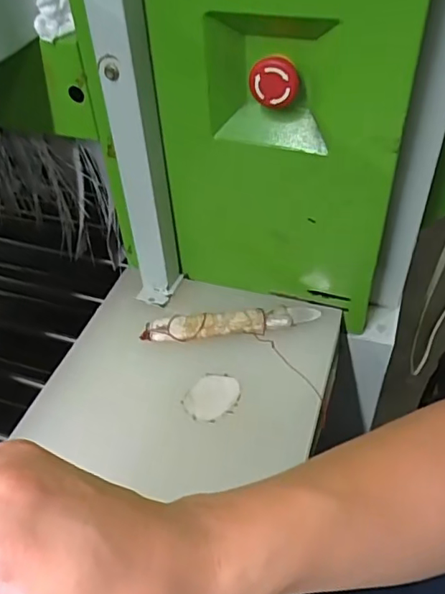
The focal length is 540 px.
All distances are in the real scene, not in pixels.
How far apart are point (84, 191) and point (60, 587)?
447 millimetres

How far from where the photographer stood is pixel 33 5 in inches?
16.58

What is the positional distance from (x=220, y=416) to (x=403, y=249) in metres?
0.24

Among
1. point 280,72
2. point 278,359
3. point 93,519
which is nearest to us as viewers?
point 93,519

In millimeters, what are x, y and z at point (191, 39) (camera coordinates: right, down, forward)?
(-23, -189, 393)

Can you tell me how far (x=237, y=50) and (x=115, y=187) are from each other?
0.578 feet

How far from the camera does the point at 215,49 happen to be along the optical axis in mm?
411

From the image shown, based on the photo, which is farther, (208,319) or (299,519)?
(208,319)

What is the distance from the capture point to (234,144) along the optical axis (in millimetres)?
448

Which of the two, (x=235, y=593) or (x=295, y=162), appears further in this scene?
(x=295, y=162)

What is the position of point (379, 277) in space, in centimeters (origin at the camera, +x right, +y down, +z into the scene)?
(16.0, -2.0, 55.2)

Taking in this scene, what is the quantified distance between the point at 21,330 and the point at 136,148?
0.949ft

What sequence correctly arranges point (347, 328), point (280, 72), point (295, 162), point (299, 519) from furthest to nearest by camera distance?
point (347, 328) → point (295, 162) → point (280, 72) → point (299, 519)

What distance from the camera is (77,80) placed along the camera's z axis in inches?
17.81

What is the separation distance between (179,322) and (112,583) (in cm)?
33.5

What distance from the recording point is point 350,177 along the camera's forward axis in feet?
1.39

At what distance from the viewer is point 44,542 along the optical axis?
18.1 centimetres

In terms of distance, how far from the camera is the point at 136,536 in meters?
0.20

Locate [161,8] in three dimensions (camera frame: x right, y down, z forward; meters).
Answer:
(-0.044, -0.207, 0.386)

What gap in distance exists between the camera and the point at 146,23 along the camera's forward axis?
1.311 ft

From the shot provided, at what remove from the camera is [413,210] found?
0.49 m

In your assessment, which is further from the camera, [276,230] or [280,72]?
[276,230]

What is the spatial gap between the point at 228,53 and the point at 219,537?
1.153 ft
